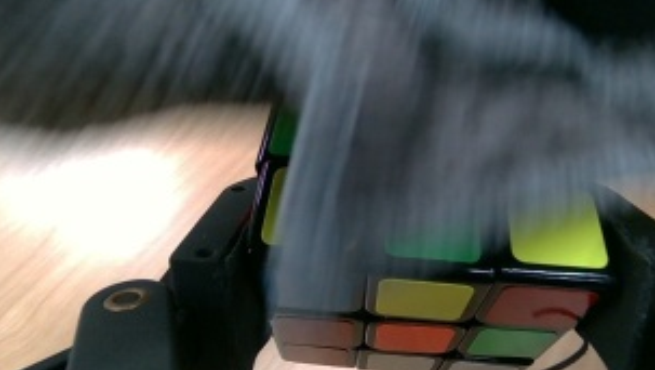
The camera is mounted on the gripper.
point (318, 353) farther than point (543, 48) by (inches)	1.2
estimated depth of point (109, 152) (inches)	11.8
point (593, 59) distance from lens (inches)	2.7
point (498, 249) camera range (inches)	2.7
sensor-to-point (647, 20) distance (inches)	2.4
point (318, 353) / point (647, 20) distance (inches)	3.2
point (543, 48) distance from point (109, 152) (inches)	11.3
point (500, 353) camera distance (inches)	3.4
